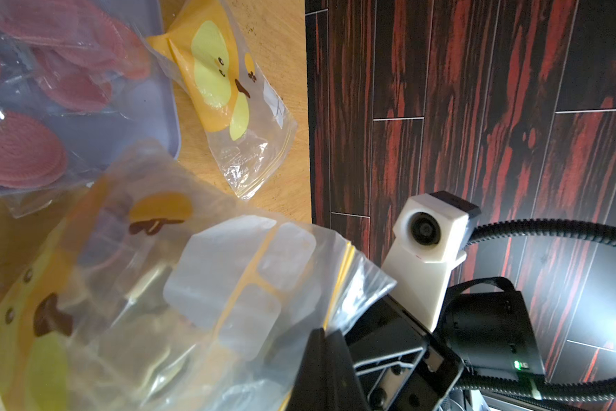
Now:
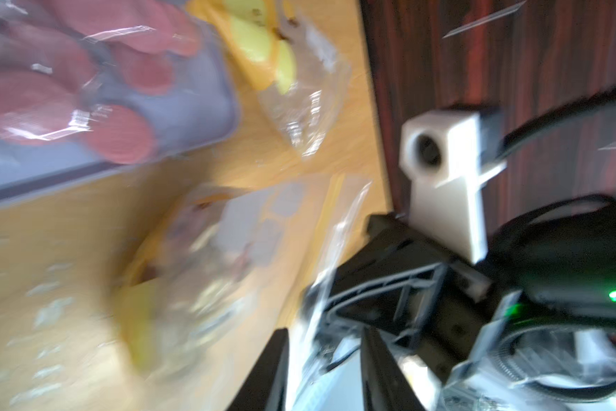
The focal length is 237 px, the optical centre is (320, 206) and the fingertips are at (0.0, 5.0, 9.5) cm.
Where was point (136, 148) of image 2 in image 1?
[30, 170]
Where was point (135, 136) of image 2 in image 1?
[34, 156]
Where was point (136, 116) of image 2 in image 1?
[44, 132]
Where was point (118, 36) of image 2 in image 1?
[52, 45]
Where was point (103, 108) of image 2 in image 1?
out of view
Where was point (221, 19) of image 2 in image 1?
[185, 61]
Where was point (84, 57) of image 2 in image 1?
out of view
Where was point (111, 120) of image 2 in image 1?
[8, 133]
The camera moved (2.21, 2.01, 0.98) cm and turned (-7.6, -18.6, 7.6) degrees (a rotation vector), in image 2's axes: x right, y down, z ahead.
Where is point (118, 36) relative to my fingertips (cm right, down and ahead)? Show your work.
Match in image 1: (52, 45)
Lens distortion: small
Corrected for the turn = (52, 45) rotated by (7.6, 18.6, -7.6) degrees = (156, 72)
Shift in x = 156 − 118 = 38 px
Pixels from centre = 156 − 320 = -164 px
Depth = (focal length × move right − pixels from centre × move ahead) / shift = (237 × 2.21 − (-164) × 0.98) / 38 = (523.77 − (-160.72)) / 38 = 684.49 / 38 = 18.0 cm
Right of the camera ≈ -15.5 cm
Down from the camera ≈ -12.1 cm
Offset = (right, down, depth) − fingertips = (-15.5, -12.1, 18.0) − (0.0, 5.0, 9.5) = (-15.5, -17.1, 8.5) cm
Between the fingers? no
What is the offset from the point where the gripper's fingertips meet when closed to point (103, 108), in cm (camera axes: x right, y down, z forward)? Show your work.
Match in image 1: out of view, so can't triangulate
Estimated depth ≈ 18.5 cm
Right of the camera ≈ -17.1 cm
Down from the camera ≈ -7.2 cm
Offset = (right, down, depth) − fingertips = (-17.1, -7.2, 18.5) − (0.0, 5.0, 9.5) = (-17.1, -12.2, 9.0) cm
Between the fingers? no
